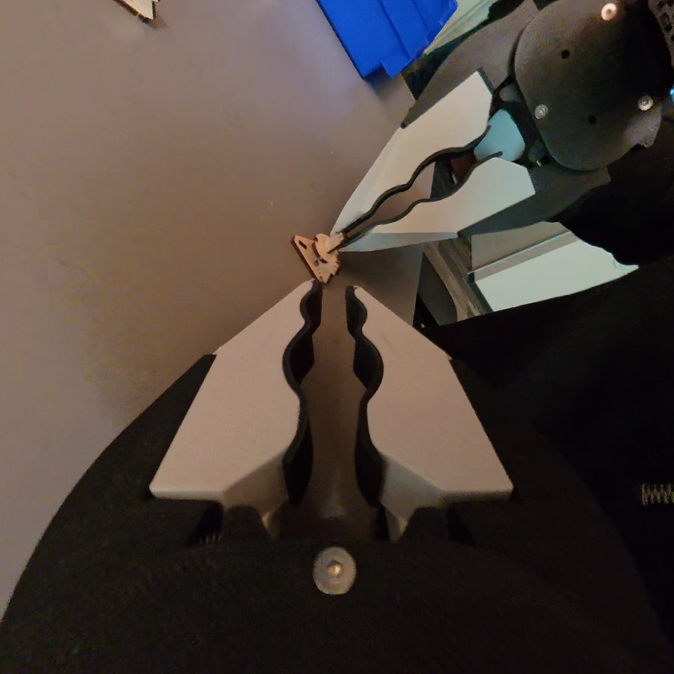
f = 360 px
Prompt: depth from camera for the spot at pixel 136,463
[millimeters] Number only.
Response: 70

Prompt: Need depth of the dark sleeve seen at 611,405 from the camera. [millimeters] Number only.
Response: 184

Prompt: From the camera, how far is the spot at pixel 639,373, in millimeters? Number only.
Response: 181

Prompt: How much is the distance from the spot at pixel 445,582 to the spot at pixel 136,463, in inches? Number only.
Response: 2.2

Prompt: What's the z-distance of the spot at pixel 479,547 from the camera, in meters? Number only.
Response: 0.058

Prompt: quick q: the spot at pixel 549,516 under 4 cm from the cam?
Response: No.

